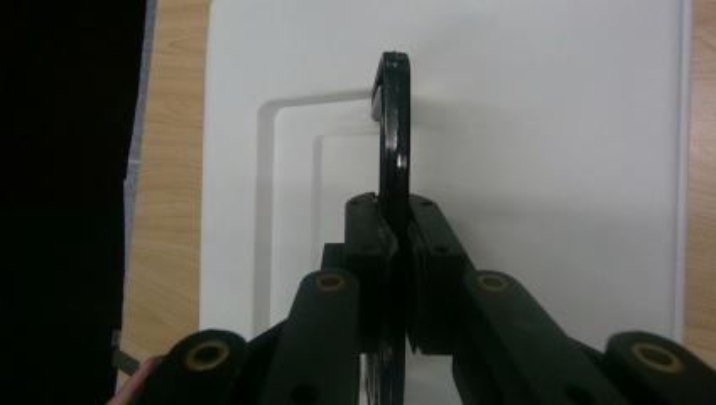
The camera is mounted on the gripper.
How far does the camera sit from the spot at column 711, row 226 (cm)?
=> approx. 20.4 centimetres
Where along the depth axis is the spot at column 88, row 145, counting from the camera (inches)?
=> approx. 41.5 inches
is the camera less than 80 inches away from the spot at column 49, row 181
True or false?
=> true
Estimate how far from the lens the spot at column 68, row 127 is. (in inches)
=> approx. 39.5 inches
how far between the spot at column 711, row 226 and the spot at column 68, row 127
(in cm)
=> approx. 129.4 centimetres
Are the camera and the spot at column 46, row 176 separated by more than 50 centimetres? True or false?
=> true
